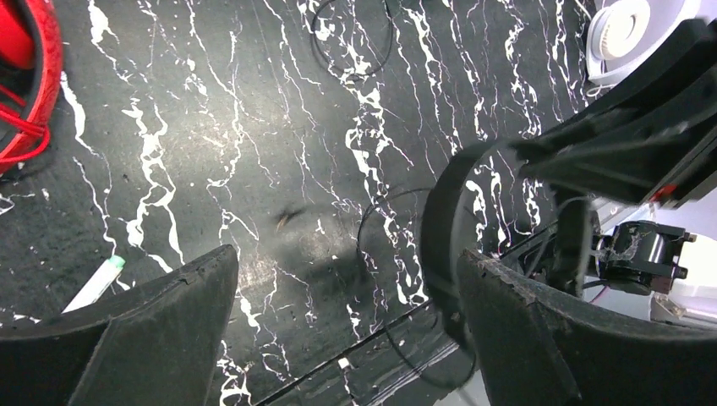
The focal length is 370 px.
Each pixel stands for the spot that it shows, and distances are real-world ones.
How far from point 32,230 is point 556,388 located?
0.327 meters

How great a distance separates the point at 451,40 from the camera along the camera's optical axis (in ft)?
1.479

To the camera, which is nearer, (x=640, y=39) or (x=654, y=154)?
(x=654, y=154)

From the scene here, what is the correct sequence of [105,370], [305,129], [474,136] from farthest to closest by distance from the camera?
1. [474,136]
2. [305,129]
3. [105,370]

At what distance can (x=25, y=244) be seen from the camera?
0.839 ft

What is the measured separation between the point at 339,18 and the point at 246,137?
0.162m

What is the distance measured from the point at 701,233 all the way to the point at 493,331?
2.564ft

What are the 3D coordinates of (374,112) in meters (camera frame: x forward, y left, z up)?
(0.397, -0.025, 0.102)

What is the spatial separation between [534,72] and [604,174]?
0.352 m

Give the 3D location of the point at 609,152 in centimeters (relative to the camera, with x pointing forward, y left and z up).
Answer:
(22.7, -16.2, 3.4)

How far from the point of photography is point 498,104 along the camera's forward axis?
19.40 inches

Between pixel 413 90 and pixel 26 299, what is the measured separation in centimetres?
40.0

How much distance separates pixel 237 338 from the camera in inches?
12.88

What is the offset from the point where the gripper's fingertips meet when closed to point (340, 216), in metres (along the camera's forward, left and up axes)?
(0.228, 0.010, 0.008)

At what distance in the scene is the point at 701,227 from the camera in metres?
0.638

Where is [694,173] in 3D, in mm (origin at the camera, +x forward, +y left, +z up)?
(219, -208, 20)

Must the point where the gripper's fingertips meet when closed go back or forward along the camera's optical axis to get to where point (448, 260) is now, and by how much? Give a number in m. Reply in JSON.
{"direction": "forward", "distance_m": 0.058}

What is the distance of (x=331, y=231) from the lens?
1.222 ft

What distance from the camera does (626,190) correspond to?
0.804 feet

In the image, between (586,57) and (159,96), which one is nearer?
(159,96)

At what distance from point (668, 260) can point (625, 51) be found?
0.340 m

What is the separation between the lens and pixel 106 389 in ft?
0.225

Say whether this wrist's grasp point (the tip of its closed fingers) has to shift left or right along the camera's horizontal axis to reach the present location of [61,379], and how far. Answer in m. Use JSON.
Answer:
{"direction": "left", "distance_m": 0.044}

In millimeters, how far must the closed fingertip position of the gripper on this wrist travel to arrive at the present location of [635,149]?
197

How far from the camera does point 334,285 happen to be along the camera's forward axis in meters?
0.374

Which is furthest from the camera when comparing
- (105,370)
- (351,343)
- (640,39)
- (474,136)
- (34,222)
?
(640,39)

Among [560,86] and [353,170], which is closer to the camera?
[353,170]
